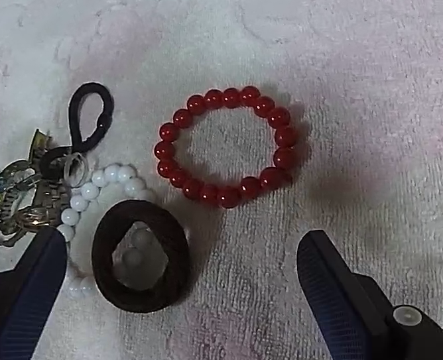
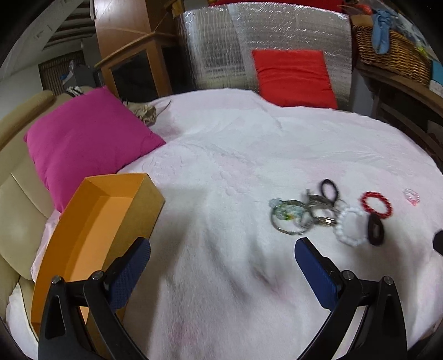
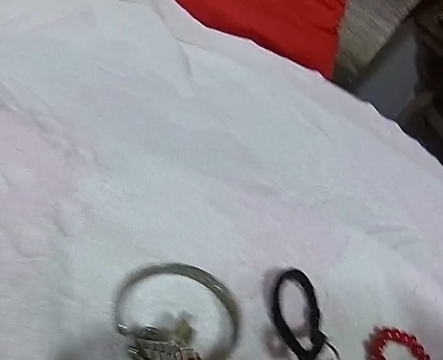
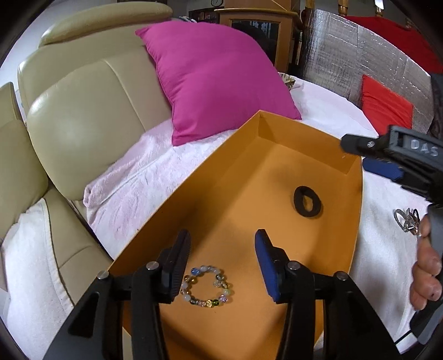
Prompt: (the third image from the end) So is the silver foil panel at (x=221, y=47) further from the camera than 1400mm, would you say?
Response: No.

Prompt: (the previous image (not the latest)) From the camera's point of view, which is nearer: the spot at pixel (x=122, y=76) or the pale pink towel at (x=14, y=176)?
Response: The pale pink towel at (x=14, y=176).

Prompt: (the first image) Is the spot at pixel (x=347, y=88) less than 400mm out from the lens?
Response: Yes.

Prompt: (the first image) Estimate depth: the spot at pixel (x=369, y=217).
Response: Approximately 144mm.

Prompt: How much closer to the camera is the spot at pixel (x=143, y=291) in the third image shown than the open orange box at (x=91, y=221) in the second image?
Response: 92mm.

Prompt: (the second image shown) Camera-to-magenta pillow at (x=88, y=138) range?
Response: Approximately 329mm.

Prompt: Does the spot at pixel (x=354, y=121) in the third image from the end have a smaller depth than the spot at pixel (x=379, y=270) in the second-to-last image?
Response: No.

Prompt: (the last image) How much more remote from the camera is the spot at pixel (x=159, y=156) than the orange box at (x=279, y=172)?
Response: Approximately 43mm.

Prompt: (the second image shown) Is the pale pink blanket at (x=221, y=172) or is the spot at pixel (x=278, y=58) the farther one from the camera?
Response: The spot at pixel (x=278, y=58).

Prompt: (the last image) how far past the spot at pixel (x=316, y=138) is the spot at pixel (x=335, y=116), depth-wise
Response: Approximately 220mm.

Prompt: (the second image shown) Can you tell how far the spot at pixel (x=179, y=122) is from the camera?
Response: Approximately 549mm.

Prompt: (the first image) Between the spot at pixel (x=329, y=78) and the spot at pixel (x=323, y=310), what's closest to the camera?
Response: The spot at pixel (x=323, y=310).

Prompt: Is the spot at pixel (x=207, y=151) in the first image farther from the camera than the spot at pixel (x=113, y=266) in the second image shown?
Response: Yes.

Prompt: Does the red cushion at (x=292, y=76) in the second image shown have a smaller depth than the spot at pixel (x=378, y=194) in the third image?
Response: No.

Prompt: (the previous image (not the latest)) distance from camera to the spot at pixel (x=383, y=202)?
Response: Approximately 374mm.

